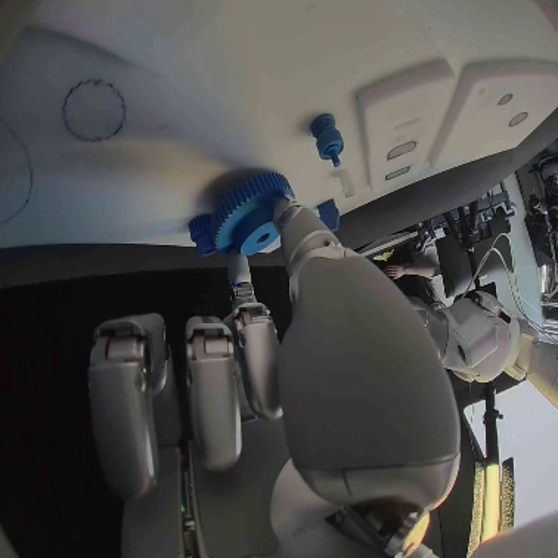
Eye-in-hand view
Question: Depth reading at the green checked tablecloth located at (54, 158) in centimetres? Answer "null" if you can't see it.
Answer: null

Question: Estimate how far from the lens the spot at pixel (428, 126) is. Use centimetres.
Answer: 9.4

Question: Where in the image do you see a gear, and how far from the camera (in centimetres)? Answer "null" if you can't see it.
Answer: (242, 220), 13.0cm

